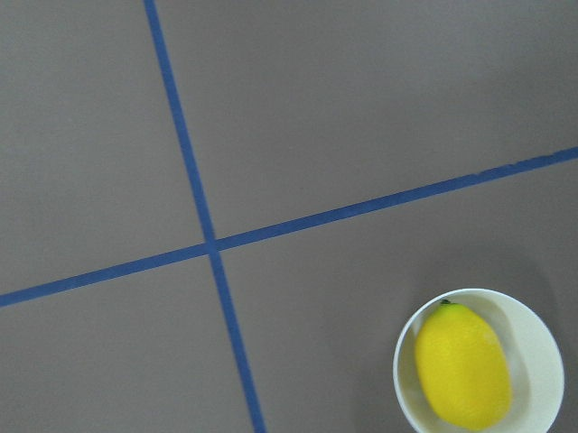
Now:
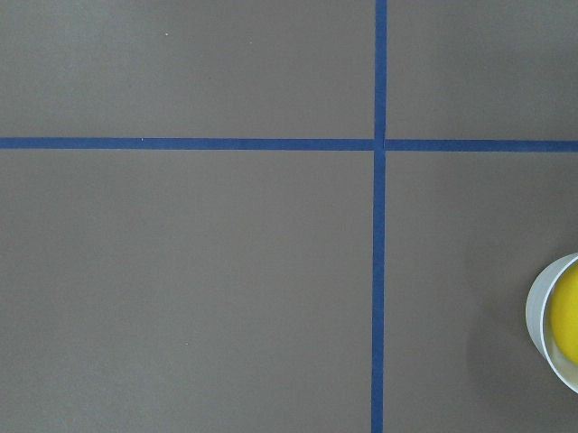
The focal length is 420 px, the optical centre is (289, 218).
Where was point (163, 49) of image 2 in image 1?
out of view
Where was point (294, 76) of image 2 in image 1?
[114, 203]
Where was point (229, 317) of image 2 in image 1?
out of view
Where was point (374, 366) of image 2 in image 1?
out of view
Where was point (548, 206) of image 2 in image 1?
[388, 261]
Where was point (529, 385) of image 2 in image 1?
out of view
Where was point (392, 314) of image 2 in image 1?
[268, 413]
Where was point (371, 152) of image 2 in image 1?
[206, 256]
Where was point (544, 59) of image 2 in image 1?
[343, 125]
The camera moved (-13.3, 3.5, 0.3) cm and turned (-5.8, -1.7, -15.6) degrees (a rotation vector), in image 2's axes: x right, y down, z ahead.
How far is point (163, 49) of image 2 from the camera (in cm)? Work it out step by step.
In image 1: out of view, so can't triangulate
Depth by eye: about 36.7 cm
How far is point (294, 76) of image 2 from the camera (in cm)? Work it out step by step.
In image 1: (114, 203)
Lens distortion: small
With the camera's turn undone = (114, 203) rotated by (5.8, 1.7, 15.6) degrees = (142, 116)
Disparity in x = 142 - 294 = -152 px
Pixels from centre = 142 - 289 = -147 px
Depth = (focal length * move right - pixels from centre * move ahead) / disparity = (420 * (-13.3) - (-147) * 0.3) / (-152) = (-5586 - (-44.1)) / (-152) = -5541.9 / (-152) = 36.5 cm
